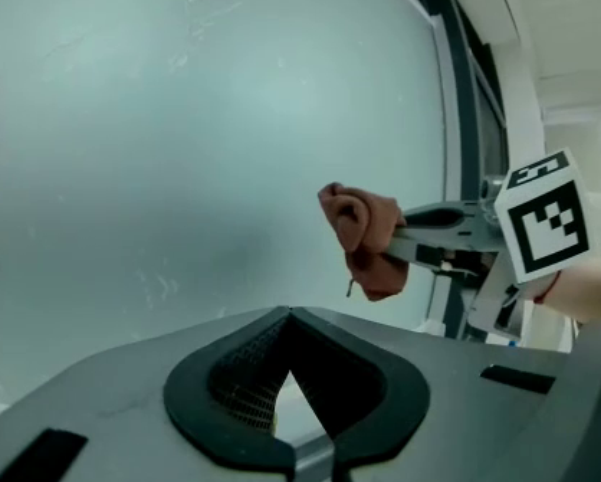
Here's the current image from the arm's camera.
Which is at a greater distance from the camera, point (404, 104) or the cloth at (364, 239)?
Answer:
Point (404, 104), I'd say.
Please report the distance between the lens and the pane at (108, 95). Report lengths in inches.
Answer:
Its depth is about 6.3 in.
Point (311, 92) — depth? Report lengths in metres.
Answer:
Approximately 0.312 m.
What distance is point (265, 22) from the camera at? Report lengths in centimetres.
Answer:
That's 23.8 cm.
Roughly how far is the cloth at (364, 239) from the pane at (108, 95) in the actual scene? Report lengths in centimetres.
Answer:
About 32.7 cm apart.
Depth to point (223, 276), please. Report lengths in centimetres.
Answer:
It's about 29.1 cm away.
